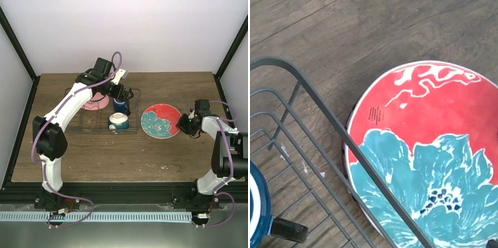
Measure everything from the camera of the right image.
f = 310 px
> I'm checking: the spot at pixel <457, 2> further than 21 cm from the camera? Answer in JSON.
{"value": true}
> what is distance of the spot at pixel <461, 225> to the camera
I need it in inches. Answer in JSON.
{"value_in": 13.0}
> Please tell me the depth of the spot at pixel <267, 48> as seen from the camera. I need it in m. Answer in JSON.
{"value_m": 0.340}
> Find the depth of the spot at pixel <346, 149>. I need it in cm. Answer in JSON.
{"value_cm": 29.8}
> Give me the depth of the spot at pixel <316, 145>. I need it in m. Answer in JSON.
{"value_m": 0.242}
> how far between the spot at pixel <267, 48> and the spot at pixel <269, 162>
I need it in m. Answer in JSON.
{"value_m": 0.130}
